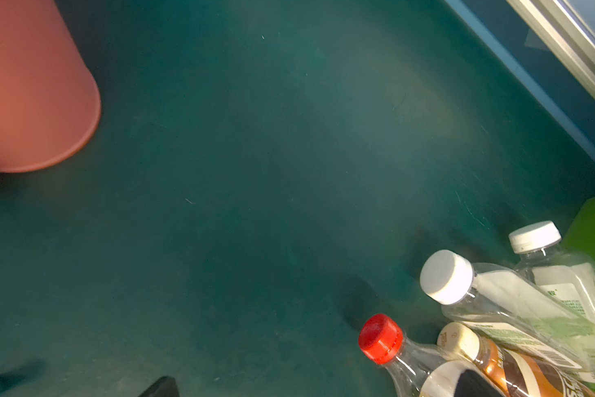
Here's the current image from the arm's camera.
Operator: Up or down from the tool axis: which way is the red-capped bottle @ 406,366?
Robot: down
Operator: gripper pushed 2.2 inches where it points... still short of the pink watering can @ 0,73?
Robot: Yes
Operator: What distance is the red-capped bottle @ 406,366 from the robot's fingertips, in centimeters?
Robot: 12
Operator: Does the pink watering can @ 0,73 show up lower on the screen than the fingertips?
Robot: No
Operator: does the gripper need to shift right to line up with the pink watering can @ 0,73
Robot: No
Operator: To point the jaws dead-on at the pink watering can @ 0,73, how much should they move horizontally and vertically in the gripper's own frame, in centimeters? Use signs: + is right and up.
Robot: (-13, 9)
